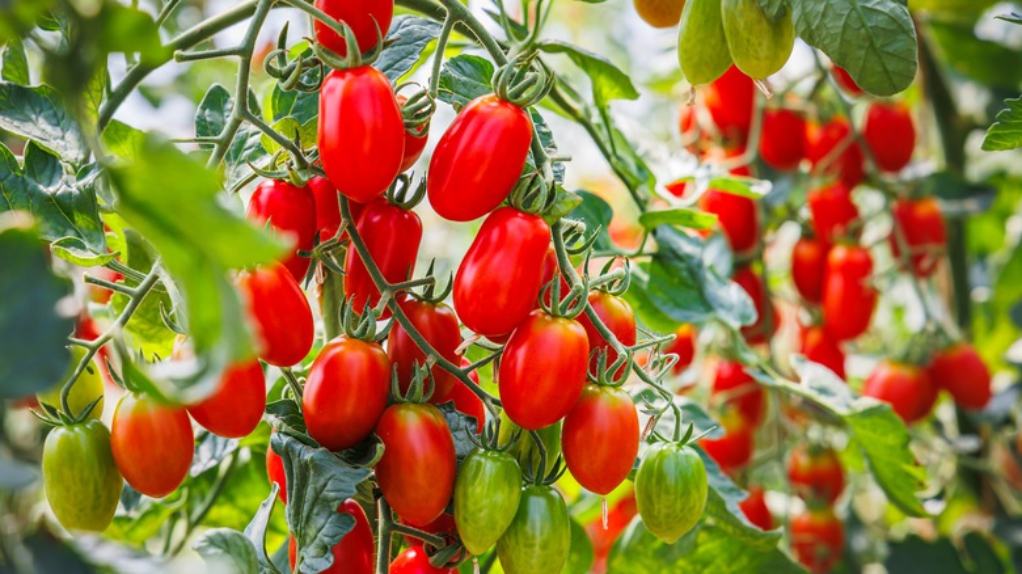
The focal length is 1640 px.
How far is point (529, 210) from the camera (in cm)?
50.1
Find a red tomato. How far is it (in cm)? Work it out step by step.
Pixel: (360, 134)
Opposite edges: (355, 68), (366, 202)
Size in pixels = √((366 − 355)² + (202 − 68)²) = 134 px
Actual size ≈ 3.9 cm
Distance from the camera = focal length × actual size / size in pixels = 1640 × 3.9 / 134 = 47.7 cm
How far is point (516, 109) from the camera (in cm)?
49.4
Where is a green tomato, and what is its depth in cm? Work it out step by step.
Pixel: (81, 476)
Opposite edges: (74, 425), (89, 530)
Size in pixels = √((89 − 74)² + (530 − 425)²) = 106 px
Actual size ≈ 3.2 cm
Distance from the camera = focal length × actual size / size in pixels = 1640 × 3.2 / 106 = 49.5 cm
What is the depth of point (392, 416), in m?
0.500
